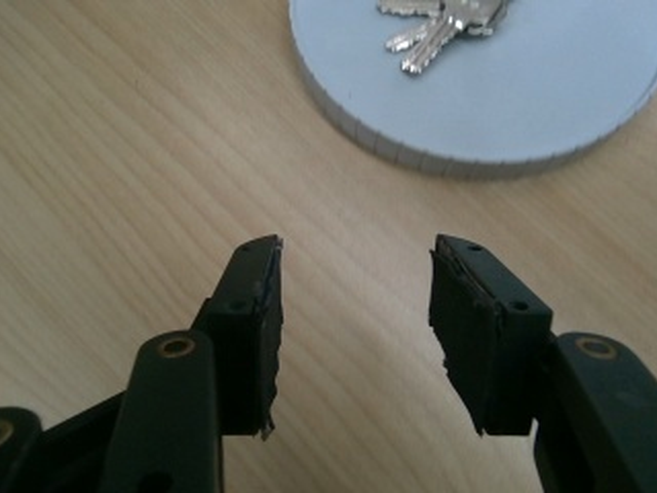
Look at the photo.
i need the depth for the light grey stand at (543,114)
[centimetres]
Depth: 18.2cm.
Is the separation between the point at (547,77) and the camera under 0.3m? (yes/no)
yes
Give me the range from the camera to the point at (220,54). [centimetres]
About 21.1cm.
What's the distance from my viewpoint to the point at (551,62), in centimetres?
Looks like 19.1cm.
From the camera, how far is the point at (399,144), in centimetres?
The point at (399,144) sits about 18.1cm away.
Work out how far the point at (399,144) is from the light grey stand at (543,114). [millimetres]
60mm
